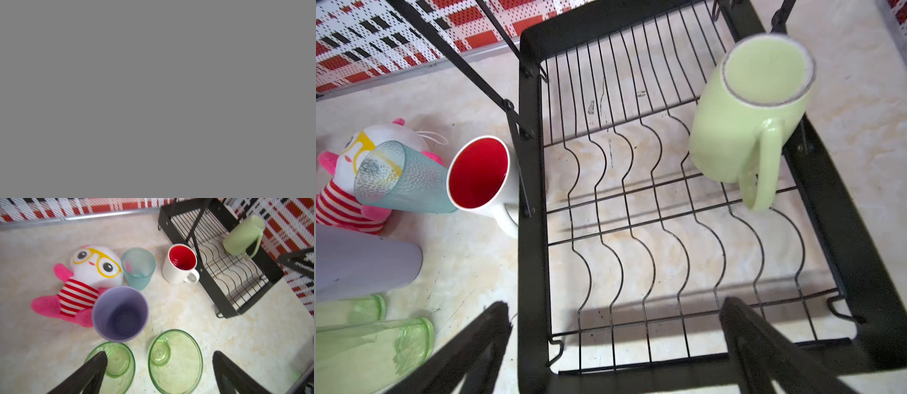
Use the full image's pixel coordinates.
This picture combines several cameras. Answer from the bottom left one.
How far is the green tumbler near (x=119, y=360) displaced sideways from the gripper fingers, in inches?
From here, 3.7 inches to the left.

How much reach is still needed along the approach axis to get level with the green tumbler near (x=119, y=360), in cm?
10.5 centimeters forward.

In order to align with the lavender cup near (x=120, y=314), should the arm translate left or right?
Looks like left.

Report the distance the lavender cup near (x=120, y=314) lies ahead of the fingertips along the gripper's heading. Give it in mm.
Around 179 millimeters to go.

